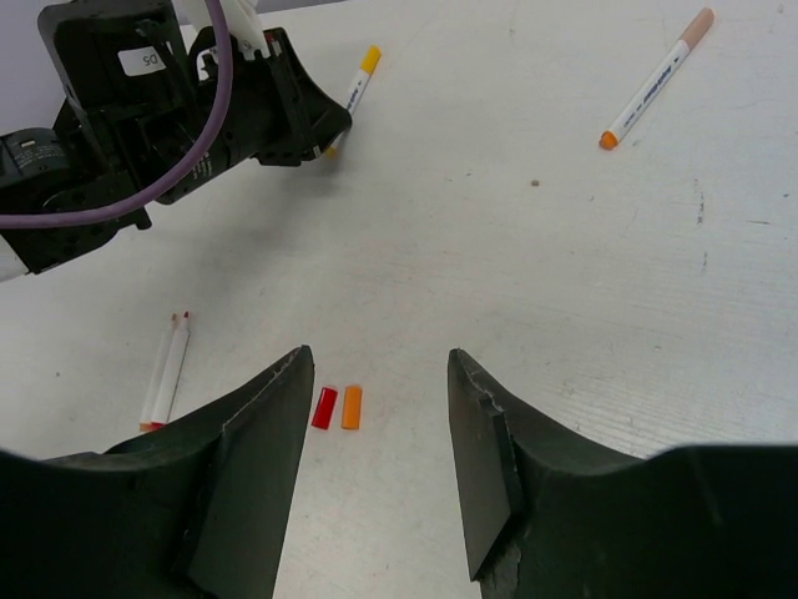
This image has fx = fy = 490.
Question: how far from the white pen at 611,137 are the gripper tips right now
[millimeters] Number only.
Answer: 289

